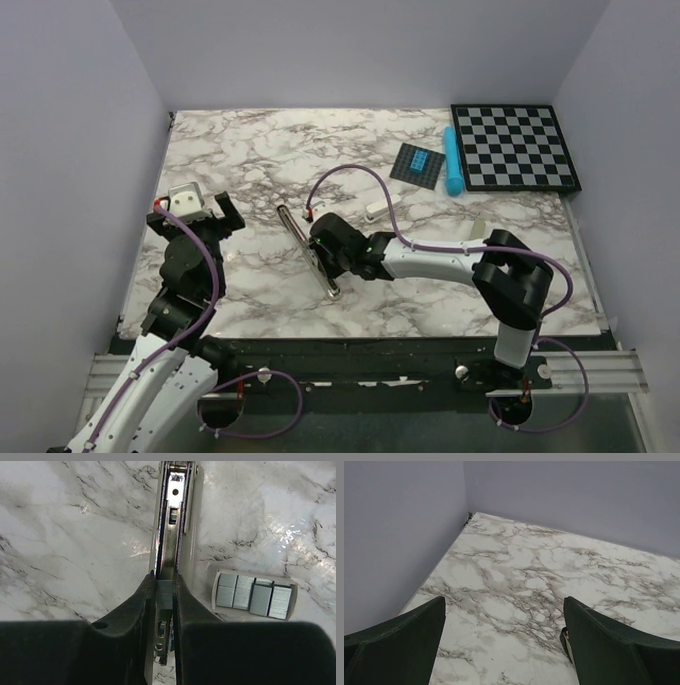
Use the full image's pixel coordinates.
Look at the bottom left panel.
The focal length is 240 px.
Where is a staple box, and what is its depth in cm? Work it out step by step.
Pixel: (253, 593)
Edges: (212, 591), (295, 604)
Size in pixels = √((295 - 212)² + (604 - 591)²) = 84 px
Real size ≈ 5.9 cm
Depth = focal length · real size / size in pixels = 240 · 5.9 / 84 = 16.9 cm
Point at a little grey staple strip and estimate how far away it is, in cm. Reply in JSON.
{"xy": [164, 591], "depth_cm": 14.3}
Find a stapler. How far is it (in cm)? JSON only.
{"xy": [176, 493], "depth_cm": 15.1}
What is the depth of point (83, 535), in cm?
19.6
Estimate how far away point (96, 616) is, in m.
0.206
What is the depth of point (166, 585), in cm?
14.5
